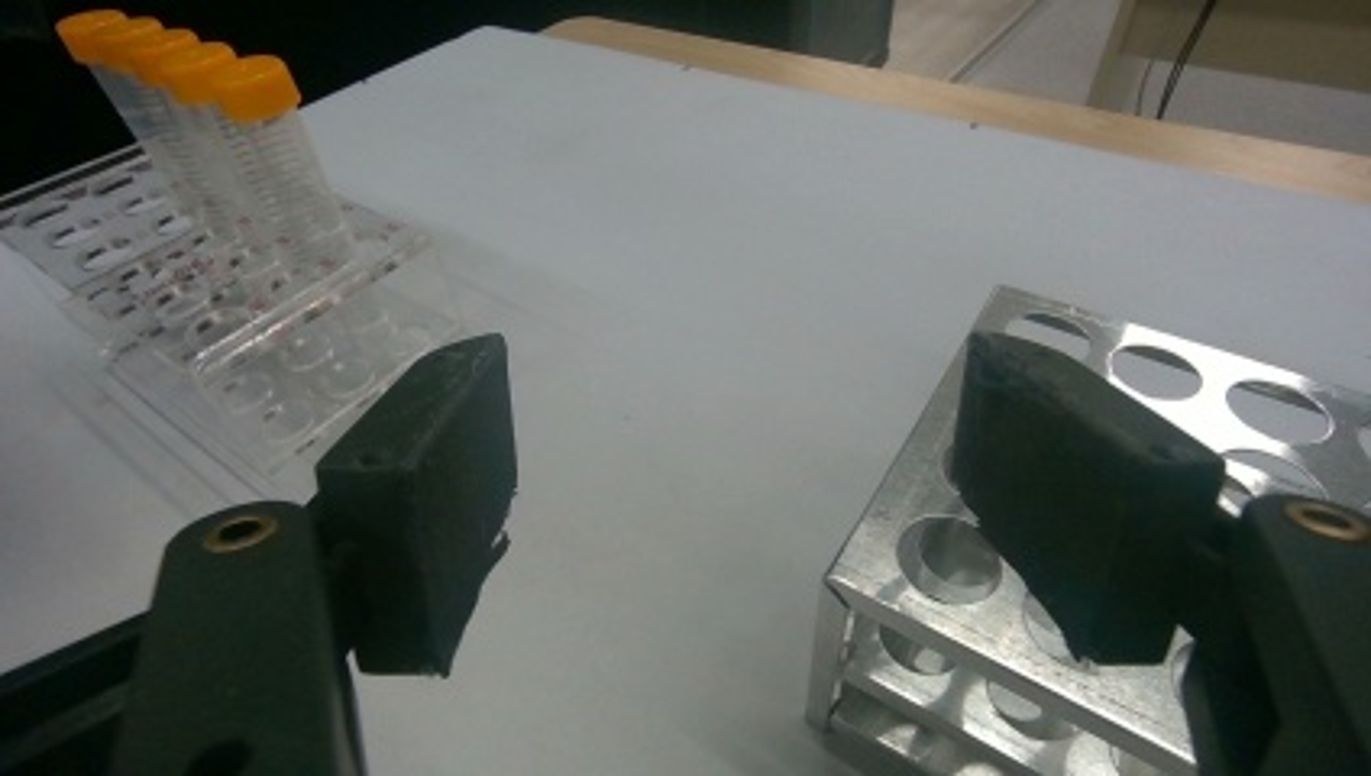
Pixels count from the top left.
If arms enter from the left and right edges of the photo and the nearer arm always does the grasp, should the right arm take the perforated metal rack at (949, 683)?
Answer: yes
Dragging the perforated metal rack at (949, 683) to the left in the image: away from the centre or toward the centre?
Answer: toward the centre
